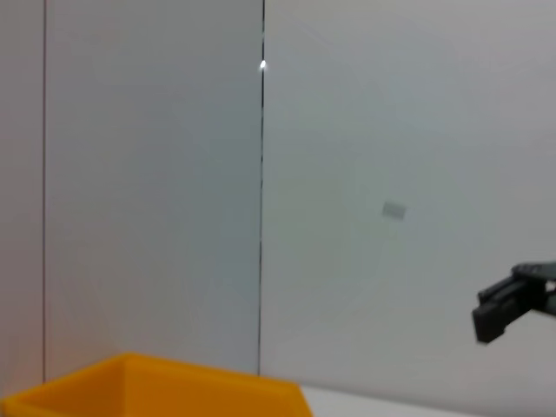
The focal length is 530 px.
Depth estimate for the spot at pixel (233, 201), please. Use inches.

28.2

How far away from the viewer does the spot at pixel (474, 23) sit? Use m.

0.681

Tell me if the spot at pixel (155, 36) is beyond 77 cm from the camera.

nope

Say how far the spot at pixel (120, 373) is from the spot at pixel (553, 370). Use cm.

51.5

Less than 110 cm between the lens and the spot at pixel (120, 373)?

yep

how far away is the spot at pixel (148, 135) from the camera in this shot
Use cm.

54.9

